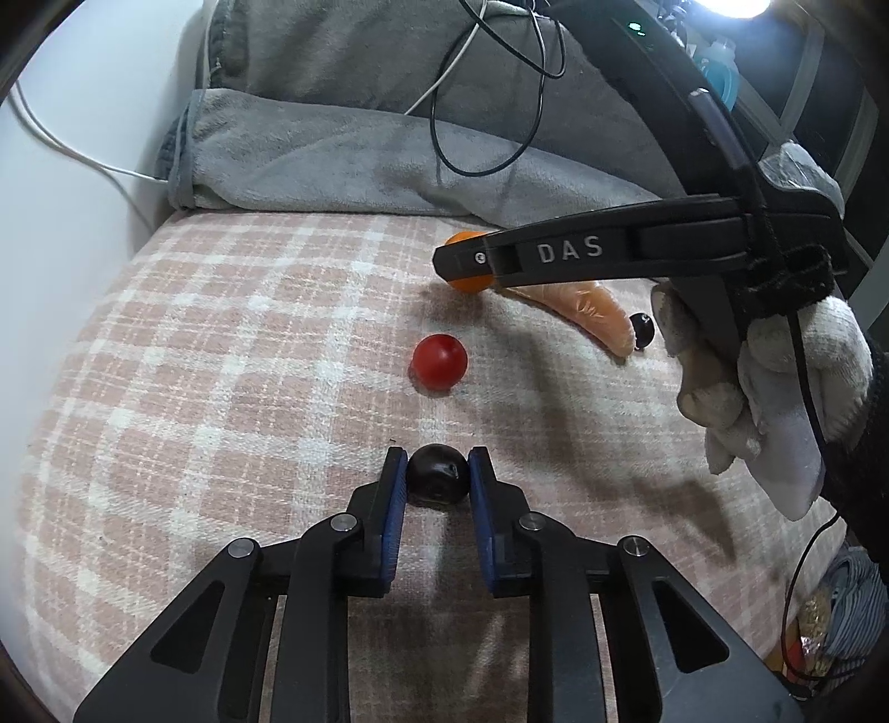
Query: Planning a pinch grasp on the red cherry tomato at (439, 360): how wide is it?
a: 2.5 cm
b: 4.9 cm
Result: a
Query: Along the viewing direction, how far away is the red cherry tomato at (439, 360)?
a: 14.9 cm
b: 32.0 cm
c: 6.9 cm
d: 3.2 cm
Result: a
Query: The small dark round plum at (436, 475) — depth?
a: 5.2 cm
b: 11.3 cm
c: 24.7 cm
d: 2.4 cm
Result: b
